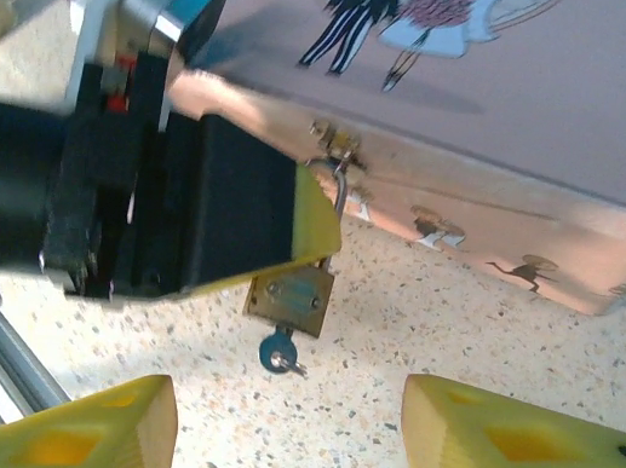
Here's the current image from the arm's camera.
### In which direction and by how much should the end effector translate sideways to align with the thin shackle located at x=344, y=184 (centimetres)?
2.4 cm right.

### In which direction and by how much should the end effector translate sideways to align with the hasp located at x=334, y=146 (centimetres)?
2.0 cm right.

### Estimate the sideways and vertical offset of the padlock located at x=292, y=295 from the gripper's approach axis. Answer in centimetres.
0.2 cm right; 2.9 cm down.

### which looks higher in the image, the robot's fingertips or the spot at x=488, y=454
The robot's fingertips.

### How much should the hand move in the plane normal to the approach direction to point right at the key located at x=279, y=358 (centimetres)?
0.3 cm left; 4.8 cm down.

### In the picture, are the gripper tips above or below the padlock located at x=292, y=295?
Below.

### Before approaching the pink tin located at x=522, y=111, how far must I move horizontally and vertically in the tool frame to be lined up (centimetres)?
8.4 cm right; 3.4 cm up.

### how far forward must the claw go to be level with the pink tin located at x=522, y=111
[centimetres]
10.0 cm.

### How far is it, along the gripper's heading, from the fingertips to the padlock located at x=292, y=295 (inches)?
3.0 in.

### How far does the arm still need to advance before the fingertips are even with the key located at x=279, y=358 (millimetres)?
65 mm.

